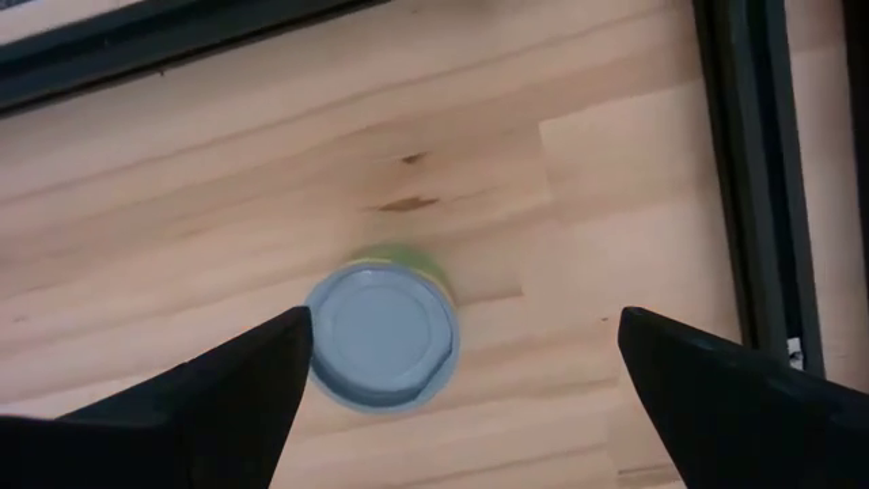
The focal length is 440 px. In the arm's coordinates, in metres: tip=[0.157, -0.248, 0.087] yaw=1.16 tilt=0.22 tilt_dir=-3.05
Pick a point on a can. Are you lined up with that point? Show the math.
Can: at (382, 337)
Spot straight below the gripper: (475, 252)
Gap right in the picture ~ -0.039 m
Gap up in the picture ~ -0.031 m
Picture right, in the arm's axes = (cos(yaw), sin(yaw)) = (cos(1.16), sin(1.16)) = (0.399, 0.917)
Picture up, in the arm's axes = (-sin(yaw), cos(yaw)) = (-0.917, 0.399)
Move = gap right * picture right + gap up * picture up = -0.039 * (0.399, 0.917) + (-0.031) * (-0.917, 0.399) = (0.013, -0.048) m
Goal = tip + move = (0.157, -0.248) + (0.013, -0.048) = (0.170, -0.296) m
Length of the move = sqrt(0.013**2 + (-0.048)**2) = 0.050 m
Lined up (within 0.02 m)? 0.050 >= 0.02, so no
